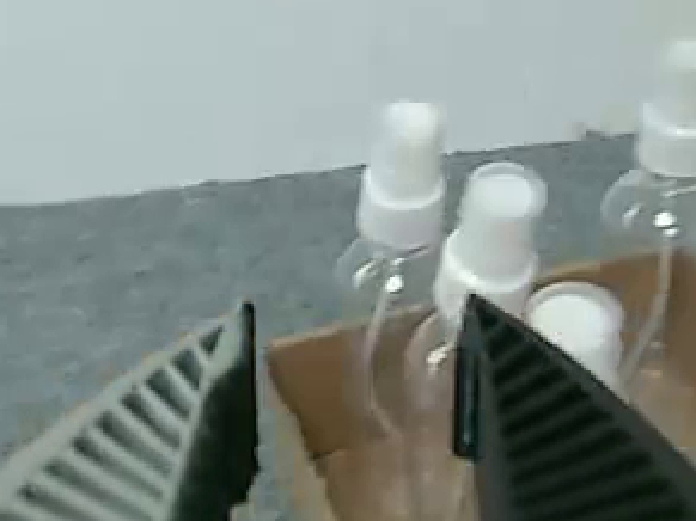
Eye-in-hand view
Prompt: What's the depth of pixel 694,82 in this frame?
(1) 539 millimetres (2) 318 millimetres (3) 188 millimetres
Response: 2

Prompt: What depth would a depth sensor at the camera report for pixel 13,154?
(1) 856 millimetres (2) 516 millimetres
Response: 2

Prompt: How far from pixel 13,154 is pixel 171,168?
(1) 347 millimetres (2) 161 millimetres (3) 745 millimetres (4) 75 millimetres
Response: 4

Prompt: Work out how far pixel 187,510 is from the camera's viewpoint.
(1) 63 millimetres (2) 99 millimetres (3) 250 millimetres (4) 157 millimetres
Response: 2

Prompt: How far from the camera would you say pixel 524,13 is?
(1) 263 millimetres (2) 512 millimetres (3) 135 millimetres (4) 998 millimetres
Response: 2

